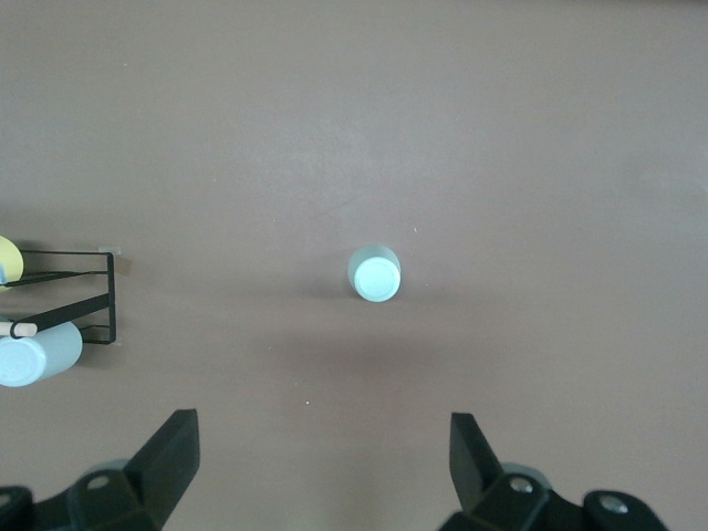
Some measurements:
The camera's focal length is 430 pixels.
From the end effector fingertips to the light blue cup @ 374,266 it is 35.8 centimetres.
The TCP must translate sideways to align with the white cup @ 30,360, by 33.6 centimetres to the left.
Looking down the gripper's axis, the fingertips are behind the white cup @ 30,360 by 28.7 centimetres.
